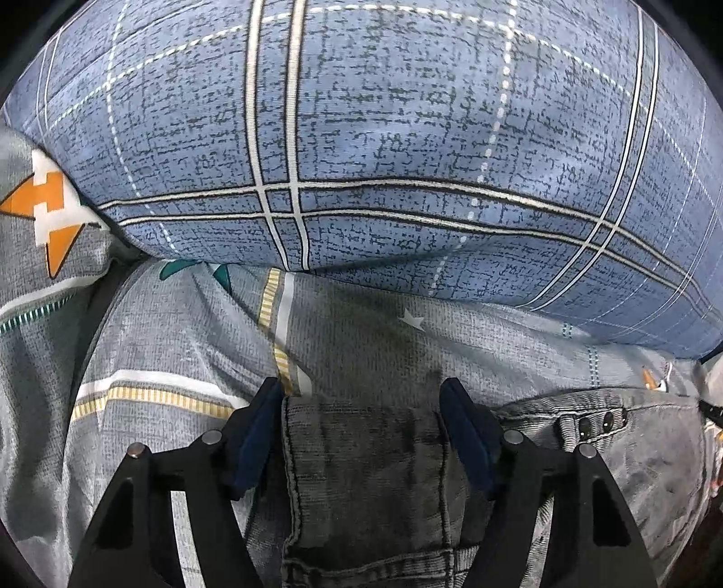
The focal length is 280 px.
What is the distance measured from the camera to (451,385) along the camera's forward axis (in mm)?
98

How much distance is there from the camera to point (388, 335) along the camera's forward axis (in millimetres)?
138

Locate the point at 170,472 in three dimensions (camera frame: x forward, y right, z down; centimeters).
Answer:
(5.1, -5.1, 4.4)

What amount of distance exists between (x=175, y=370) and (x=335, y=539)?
106 mm

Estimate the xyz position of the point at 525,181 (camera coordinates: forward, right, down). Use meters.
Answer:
(0.090, 0.066, -0.051)

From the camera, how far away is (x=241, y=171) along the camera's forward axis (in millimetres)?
92

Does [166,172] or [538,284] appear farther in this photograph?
[538,284]

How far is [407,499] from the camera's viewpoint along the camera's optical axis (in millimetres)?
87

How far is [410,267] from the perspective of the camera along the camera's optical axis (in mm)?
133

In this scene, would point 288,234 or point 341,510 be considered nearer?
point 341,510

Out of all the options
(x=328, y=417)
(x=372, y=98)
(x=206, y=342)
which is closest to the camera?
(x=372, y=98)

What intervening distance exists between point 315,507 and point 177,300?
128mm

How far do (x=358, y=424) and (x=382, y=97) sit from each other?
11.8 cm

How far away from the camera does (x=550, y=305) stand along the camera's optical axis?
0.148 metres

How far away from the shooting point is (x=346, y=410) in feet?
0.337

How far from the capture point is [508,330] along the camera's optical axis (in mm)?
149

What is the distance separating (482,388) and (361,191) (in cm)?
11.0
